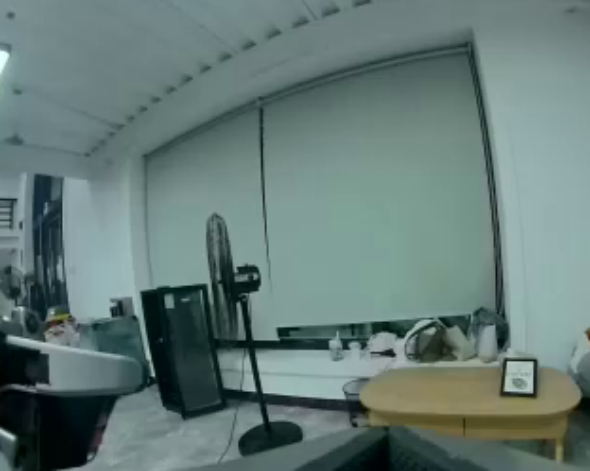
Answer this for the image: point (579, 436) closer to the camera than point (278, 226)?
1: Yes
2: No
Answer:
1
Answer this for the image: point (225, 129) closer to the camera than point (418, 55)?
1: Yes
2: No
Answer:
2
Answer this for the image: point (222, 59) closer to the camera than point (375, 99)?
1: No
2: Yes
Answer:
1
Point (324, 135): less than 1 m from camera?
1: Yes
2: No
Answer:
2
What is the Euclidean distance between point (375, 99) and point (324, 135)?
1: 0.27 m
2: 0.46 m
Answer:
2
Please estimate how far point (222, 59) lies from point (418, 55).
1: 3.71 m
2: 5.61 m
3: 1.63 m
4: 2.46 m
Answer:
3
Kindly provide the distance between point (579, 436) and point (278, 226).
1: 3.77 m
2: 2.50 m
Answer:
2
